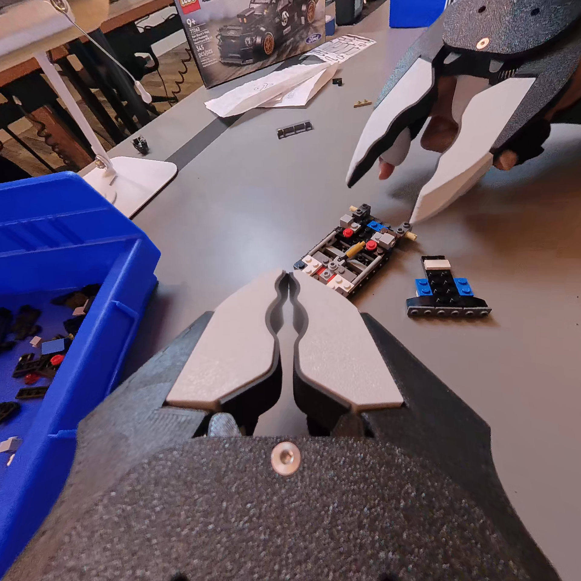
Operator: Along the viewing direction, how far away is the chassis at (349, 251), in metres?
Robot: ~0.191 metres
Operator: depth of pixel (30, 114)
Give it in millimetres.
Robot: ~1053 millimetres
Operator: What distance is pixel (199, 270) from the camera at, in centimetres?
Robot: ~23.2 centimetres
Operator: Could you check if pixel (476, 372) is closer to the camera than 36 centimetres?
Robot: Yes
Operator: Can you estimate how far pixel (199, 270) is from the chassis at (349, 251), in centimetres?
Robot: ~13.9 centimetres
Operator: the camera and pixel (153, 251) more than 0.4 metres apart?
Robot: No
